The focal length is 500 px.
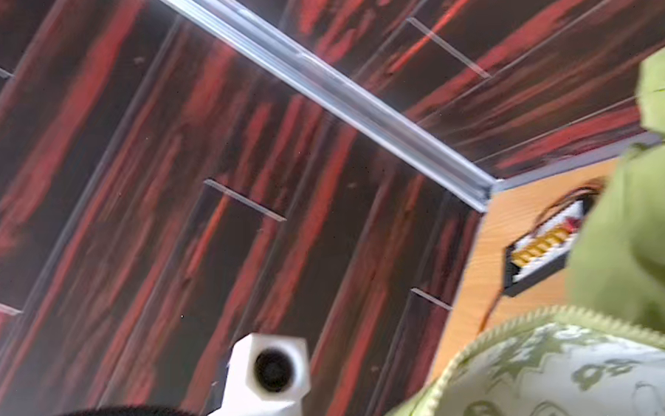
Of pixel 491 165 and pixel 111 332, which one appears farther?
pixel 491 165

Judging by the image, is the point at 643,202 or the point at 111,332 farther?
the point at 111,332

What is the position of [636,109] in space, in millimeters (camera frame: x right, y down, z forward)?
(328, -101, 500)

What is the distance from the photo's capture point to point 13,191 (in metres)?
0.657

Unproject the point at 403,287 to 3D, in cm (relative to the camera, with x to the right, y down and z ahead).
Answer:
(11.8, 12.1, 78.7)

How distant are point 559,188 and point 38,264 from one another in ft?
2.071

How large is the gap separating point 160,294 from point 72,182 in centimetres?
15.7

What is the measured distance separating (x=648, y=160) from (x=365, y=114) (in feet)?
1.555

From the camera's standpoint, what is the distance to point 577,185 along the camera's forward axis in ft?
1.847

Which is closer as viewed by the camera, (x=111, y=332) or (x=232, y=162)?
(x=111, y=332)

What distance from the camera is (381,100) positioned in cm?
76.1

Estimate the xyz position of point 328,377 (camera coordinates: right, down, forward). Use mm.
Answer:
(-3, 239, 731)

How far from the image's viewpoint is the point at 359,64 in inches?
27.52

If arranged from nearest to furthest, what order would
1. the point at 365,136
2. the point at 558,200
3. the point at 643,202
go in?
1. the point at 643,202
2. the point at 558,200
3. the point at 365,136

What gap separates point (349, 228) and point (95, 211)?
1.066 feet

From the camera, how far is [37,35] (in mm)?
688

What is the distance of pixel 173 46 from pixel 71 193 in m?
0.216

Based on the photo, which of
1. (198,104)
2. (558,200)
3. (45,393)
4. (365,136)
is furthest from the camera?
(365,136)

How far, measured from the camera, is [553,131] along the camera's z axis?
611 millimetres

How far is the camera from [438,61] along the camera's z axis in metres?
0.603

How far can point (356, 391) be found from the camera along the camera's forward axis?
2.427 ft

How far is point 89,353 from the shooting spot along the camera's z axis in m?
0.652

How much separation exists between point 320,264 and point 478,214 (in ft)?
0.977
